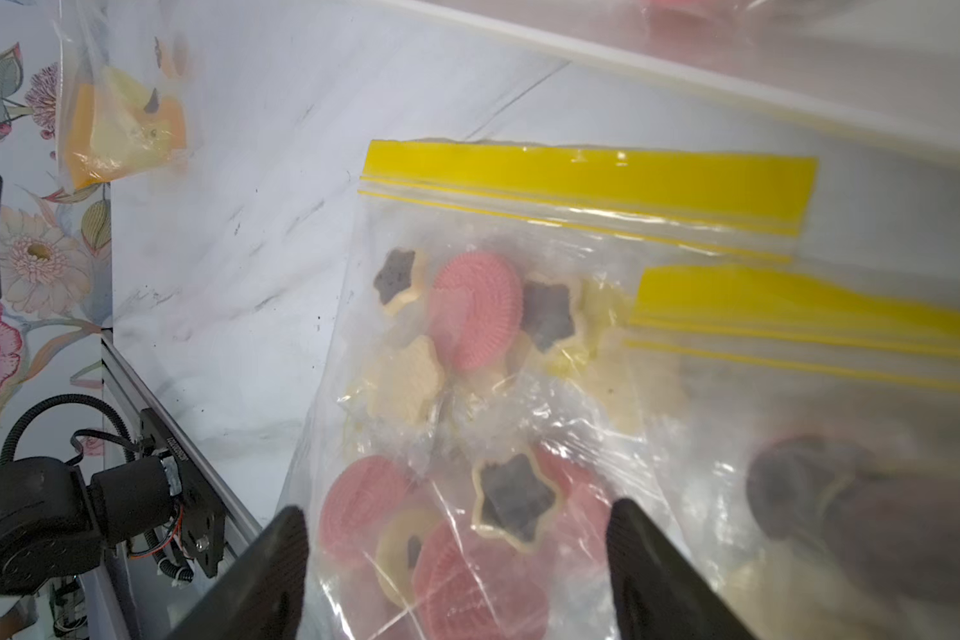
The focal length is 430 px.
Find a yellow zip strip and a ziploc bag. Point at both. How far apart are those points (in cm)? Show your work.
Yellow zip strip: pixel (462, 208), depth ≈ 17.9 cm
Ziploc bag: pixel (471, 449), depth ≈ 18.1 cm
Offset across the image ≈ 9.4 cm
Depth offset = 18.1 - 17.9 = 0.2 cm
Straight-line distance = sqrt(offset across the image^2 + depth offset^2) = sqrt(9.4^2 + 0.2^2) = 9.4 cm
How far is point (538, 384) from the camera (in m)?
0.16
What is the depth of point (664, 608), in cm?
7.4
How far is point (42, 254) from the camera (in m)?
0.56
